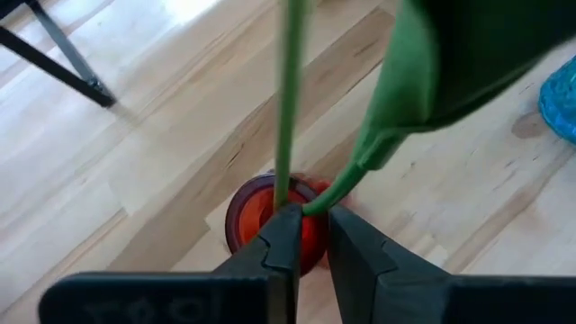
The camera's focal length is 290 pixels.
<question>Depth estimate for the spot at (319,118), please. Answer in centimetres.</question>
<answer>21.4 centimetres</answer>
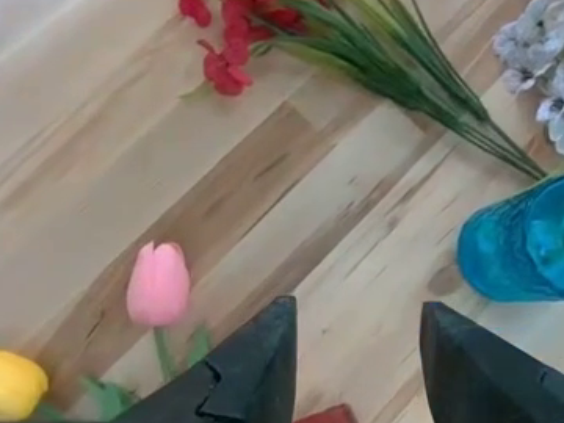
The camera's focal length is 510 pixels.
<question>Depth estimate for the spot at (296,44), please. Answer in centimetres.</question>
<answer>32.6 centimetres</answer>
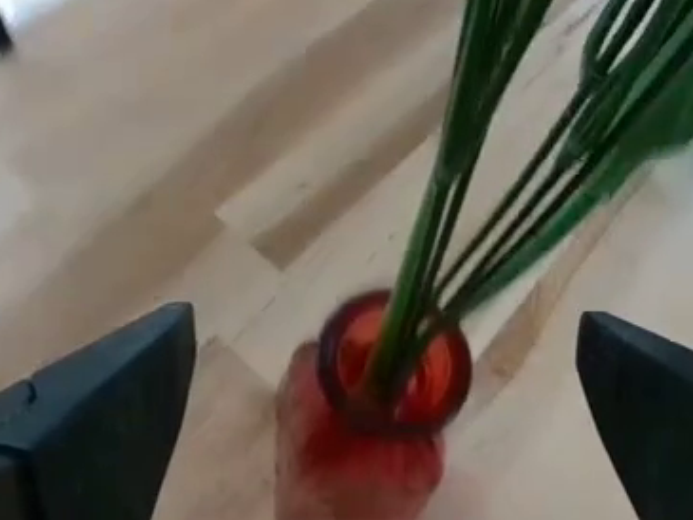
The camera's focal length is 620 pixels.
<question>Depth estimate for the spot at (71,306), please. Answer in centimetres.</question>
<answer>25.7 centimetres</answer>
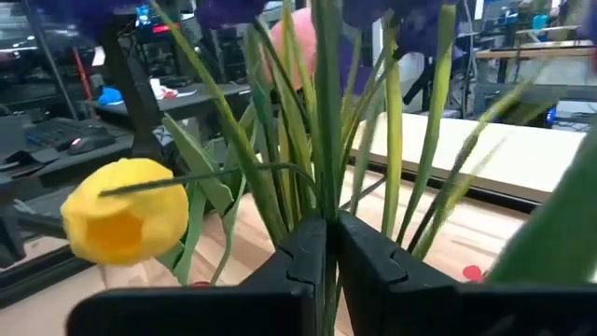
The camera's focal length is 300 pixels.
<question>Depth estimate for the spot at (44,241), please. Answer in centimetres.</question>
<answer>54.0 centimetres</answer>
